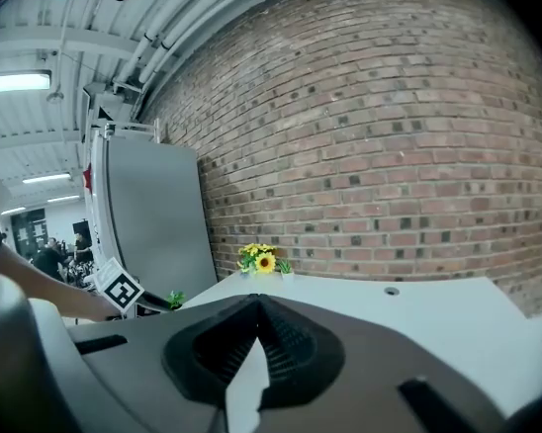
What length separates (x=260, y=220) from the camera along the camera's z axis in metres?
0.741

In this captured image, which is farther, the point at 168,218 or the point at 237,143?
the point at 237,143

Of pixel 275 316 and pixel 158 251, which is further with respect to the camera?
pixel 158 251

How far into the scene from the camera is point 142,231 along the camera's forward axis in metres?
0.519

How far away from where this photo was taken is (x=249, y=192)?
74.5 cm

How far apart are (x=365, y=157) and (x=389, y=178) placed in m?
0.113

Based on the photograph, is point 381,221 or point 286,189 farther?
point 286,189

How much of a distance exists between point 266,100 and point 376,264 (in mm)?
864

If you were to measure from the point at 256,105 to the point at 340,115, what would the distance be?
0.401 metres

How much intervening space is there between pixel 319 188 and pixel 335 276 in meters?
0.380

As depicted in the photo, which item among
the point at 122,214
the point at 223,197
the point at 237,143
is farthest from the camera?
the point at 223,197

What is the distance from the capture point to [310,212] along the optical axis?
24.46 inches

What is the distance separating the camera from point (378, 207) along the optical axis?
1.628 feet

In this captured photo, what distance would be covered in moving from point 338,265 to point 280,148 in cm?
56.1

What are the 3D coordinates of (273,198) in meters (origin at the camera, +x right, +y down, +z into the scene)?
(0.012, -0.085, 0.689)

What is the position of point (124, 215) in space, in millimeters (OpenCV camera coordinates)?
(-597, -13, 449)

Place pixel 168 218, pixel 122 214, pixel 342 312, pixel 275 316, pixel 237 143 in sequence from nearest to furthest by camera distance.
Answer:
1. pixel 275 316
2. pixel 342 312
3. pixel 122 214
4. pixel 168 218
5. pixel 237 143

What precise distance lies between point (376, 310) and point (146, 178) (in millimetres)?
1020

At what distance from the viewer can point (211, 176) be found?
2.823ft

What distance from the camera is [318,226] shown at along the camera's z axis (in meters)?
0.612

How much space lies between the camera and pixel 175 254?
0.654 metres

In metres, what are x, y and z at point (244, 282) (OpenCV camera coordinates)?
(-0.120, 0.308, 0.654)

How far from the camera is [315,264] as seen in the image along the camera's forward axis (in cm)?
64.2
